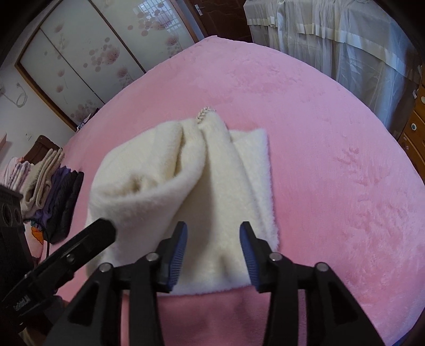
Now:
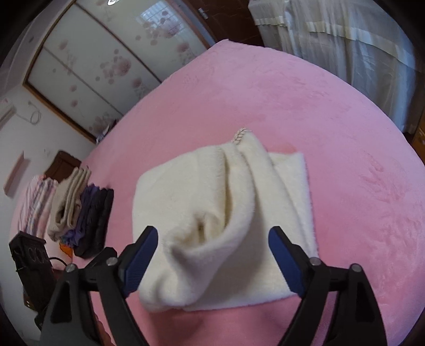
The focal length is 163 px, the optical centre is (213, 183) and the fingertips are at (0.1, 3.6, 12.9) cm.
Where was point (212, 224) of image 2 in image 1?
[149, 187]
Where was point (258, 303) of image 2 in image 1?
[207, 291]
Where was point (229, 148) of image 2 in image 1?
[188, 123]
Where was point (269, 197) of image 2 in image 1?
[221, 169]
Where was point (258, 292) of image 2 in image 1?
[205, 277]
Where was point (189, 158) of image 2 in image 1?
[149, 133]
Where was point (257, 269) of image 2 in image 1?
[203, 250]
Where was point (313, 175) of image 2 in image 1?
[276, 152]
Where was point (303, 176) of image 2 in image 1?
[263, 150]
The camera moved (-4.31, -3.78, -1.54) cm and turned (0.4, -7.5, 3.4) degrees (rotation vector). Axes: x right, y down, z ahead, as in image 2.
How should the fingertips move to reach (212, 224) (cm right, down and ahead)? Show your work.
In image 1: (149, 187)
Lens distortion: too large to triangulate
Estimated depth ≈ 19.0 cm
Right of the camera = (x − centre x) × depth ÷ focal length = (212 − 213) × 19.0 ÷ 163 = -0.1 cm
Down from the camera = (y − centre y) × depth ÷ focal length = (224 − 183) × 19.0 ÷ 163 = 4.8 cm
From the fingertips = (right, down, depth) − fingertips = (-0.1, 4.8, 19.0) − (0.1, 3.6, 12.9) = (-0.2, 1.2, 6.1) cm
Is that point where the fingertips would close? no
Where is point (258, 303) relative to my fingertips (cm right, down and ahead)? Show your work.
In image 1: (207, 291)
Lens distortion: too large to triangulate
Estimated depth ≈ 17.7 cm
Right of the camera ≈ 6.3 cm
Down from the camera ≈ 16.8 cm
From the fingertips = (right, down, depth) − fingertips = (6.3, 16.8, 17.7) − (0.1, 3.6, 12.9) = (6.2, 13.2, 4.8) cm
Is that point where the fingertips would close? no
